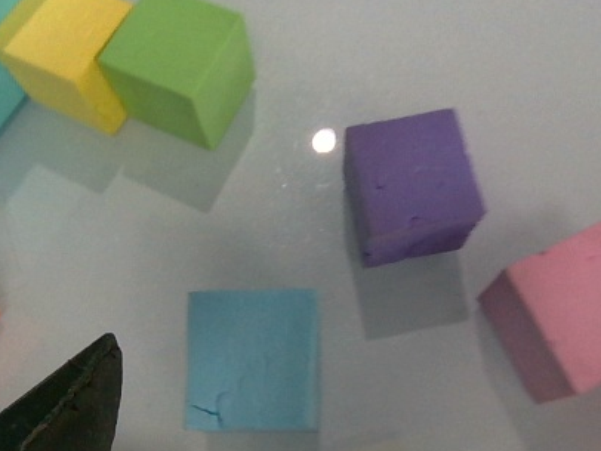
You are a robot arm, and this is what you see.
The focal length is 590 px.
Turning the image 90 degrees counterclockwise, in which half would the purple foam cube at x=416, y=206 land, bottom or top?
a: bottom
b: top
b: top
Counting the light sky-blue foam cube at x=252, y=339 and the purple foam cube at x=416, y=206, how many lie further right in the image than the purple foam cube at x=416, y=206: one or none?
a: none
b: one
a: none
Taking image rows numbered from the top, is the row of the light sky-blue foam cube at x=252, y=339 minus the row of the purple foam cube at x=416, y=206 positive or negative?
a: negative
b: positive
b: positive
